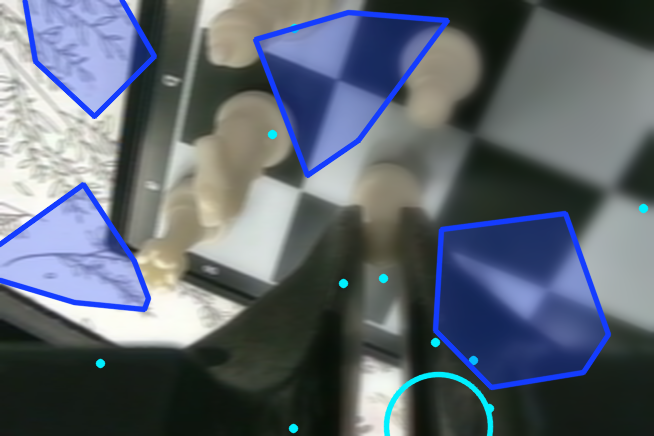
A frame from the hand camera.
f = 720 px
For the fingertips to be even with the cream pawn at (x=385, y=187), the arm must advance 1.0cm.
